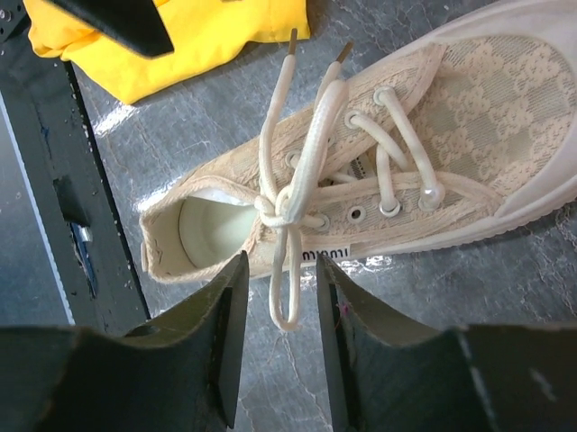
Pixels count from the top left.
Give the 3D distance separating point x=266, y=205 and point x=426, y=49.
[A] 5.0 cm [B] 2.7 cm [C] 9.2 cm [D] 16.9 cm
[C] 9.2 cm

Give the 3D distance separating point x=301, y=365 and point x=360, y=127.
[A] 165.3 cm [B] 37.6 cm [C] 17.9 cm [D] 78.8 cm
[C] 17.9 cm

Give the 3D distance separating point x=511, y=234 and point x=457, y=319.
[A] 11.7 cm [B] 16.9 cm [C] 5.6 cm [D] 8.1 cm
[C] 5.6 cm

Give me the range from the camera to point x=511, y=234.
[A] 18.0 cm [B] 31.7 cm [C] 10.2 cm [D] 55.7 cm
[A] 18.0 cm

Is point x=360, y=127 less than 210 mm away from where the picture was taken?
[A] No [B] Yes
[B] Yes

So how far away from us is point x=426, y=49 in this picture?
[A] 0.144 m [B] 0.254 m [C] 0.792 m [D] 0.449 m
[A] 0.144 m

